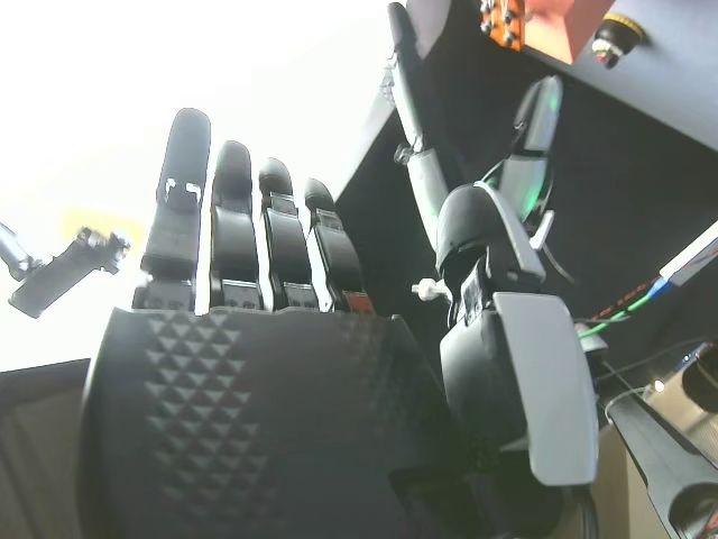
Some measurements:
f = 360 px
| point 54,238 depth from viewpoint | 12 inches |
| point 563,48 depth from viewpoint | 13 inches |
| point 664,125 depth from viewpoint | 21 inches |
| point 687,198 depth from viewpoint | 22 inches |
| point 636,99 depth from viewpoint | 20 inches |
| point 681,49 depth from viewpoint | 15 inches |
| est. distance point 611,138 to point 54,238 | 30 inches |
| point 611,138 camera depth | 23 inches |
